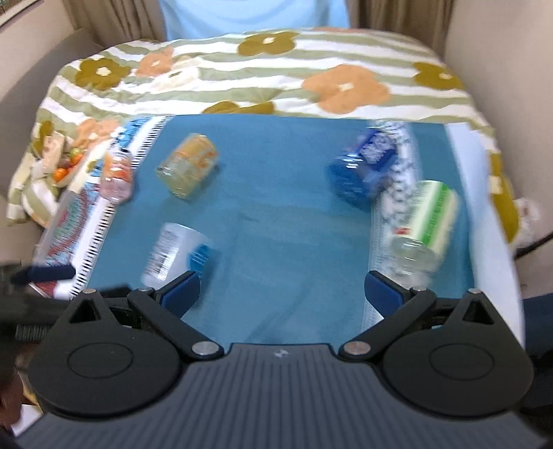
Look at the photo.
How far off is the green-striped cup @ x=421, y=229 from whoever took this picture (metres)?
Answer: 0.227
How far off is point x=203, y=190 from whoever took this picture (metres)?
Answer: 0.364
How far off is point x=105, y=81 from whoever took this picture (metres)?
Answer: 0.937
How far off is point x=348, y=307 from whoever took this picture (metres)?
Answer: 0.258
